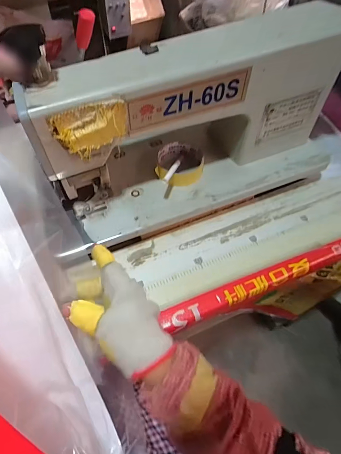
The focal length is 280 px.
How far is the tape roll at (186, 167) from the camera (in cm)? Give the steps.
Edges: (155, 165), (204, 165)
Physical span ~ 8.4 cm
Span in the image = 204 - 155 = 49 px
Distance = focal length * physical span / span in the image = 280 * 8.4 / 49 = 48.0 cm
